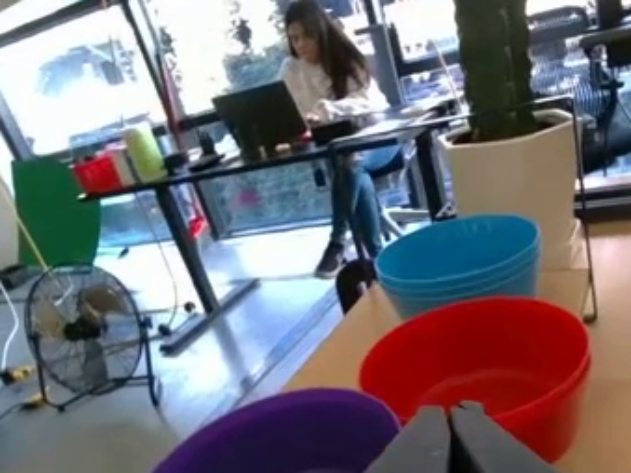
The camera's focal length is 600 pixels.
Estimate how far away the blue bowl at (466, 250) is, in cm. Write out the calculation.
True size ≈ 12.0 cm
Opposite edges: (376, 270), (538, 234)
Apparent size = sqrt((538 - 376)^2 + (270 - 234)^2) = 166 px
Depth = focal length * true size / apparent size = 600 * 12.0 / 166 = 43.4 cm
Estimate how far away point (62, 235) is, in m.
3.46
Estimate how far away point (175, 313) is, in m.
3.28
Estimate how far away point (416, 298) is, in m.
0.40
